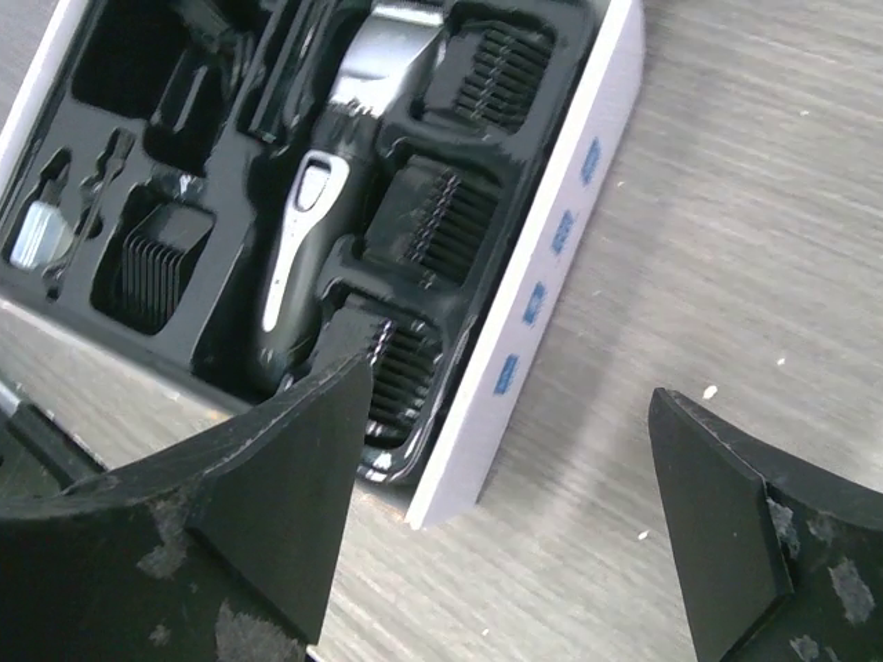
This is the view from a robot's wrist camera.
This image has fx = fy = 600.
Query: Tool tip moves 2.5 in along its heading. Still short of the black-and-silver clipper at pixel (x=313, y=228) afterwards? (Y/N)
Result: Y
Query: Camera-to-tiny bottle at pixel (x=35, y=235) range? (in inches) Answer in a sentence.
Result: I'd estimate 10.9 in.
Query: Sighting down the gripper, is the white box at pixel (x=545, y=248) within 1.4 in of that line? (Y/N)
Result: Y
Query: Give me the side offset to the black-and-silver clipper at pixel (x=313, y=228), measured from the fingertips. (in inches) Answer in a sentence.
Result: It comes to 3.0 in to the left.
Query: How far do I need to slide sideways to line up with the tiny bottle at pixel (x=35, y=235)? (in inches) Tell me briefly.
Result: Roughly 8.7 in to the left.
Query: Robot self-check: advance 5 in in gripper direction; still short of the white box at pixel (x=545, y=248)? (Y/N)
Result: N
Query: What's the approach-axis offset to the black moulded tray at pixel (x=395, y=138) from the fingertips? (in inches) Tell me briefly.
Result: 5.0 in along the approach axis.
